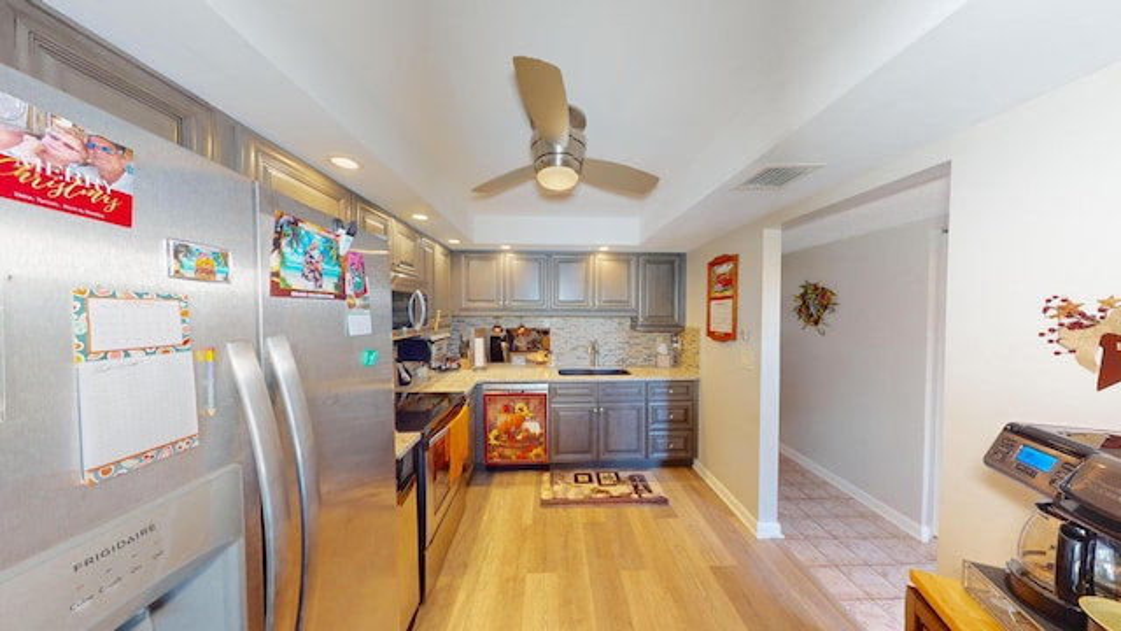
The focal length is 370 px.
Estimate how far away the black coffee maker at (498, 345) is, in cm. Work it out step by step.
Opposite edges: (499, 324), (498, 362)
Actual size ~ 39.5 cm
Size in pixels = sqrt((499 - 498)**2 + (362 - 324)**2) = 38 px
Depth = focal length * actual size / size in pixels = 370 * 39.5 / 38 = 384.6 cm
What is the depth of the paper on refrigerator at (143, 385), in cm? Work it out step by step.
Opposite edges: (112, 289), (125, 473)
Actual size ~ 24.2 cm
Size in pixels = sqrt((125 - 112)**2 + (473 - 289)**2) = 184 px
Depth = focal length * actual size / size in pixels = 370 * 24.2 / 184 = 48.7 cm
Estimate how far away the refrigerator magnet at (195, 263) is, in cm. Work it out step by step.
Opposite edges: (168, 258), (230, 265)
Actual size ~ 9.9 cm
Size in pixels = sqrt((230 - 168)**2 + (265 - 258)**2) = 62 px
Depth = focal length * actual size / size in pixels = 370 * 9.9 / 62 = 59.1 cm
